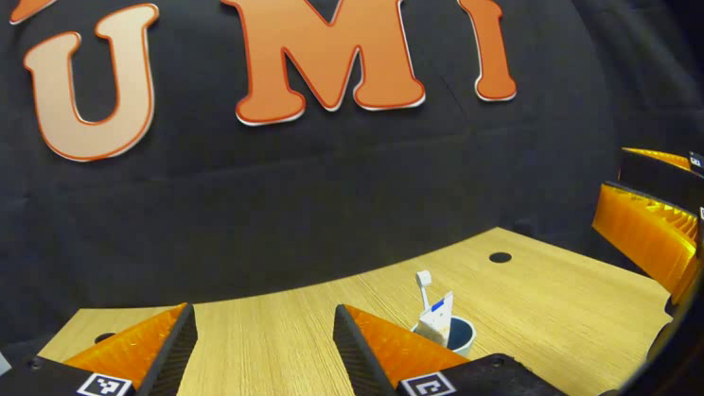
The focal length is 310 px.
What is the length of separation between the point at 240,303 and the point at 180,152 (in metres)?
0.350

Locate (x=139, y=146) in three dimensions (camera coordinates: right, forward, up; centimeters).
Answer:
(-31.7, 36.9, 9.0)

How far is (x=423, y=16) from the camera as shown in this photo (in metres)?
0.485

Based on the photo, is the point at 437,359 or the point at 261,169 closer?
the point at 437,359

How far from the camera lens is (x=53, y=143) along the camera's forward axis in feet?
0.980

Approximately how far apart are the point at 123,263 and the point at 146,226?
0.103 metres

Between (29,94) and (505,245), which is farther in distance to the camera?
(505,245)

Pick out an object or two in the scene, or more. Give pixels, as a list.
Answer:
- cup [455, 335]

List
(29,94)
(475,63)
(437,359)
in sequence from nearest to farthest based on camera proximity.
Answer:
(437,359) < (29,94) < (475,63)

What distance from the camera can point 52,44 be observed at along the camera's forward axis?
241 mm

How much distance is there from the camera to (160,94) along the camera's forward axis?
358mm

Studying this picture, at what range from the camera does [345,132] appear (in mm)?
494

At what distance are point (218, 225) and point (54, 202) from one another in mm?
308

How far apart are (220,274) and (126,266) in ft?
0.579

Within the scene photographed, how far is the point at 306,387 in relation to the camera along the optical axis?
1.132 ft

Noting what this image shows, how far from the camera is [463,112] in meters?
0.582

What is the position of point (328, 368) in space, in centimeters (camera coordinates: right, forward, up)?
(-1.4, 38.5, -28.5)

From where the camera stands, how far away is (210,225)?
0.455 m
